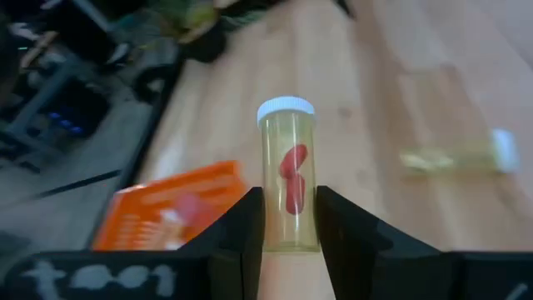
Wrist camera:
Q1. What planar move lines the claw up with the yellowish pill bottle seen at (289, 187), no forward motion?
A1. Go 0.3 centimetres left and 1.0 centimetres up.

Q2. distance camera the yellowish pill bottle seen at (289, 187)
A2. Its depth is about 9.7 centimetres.

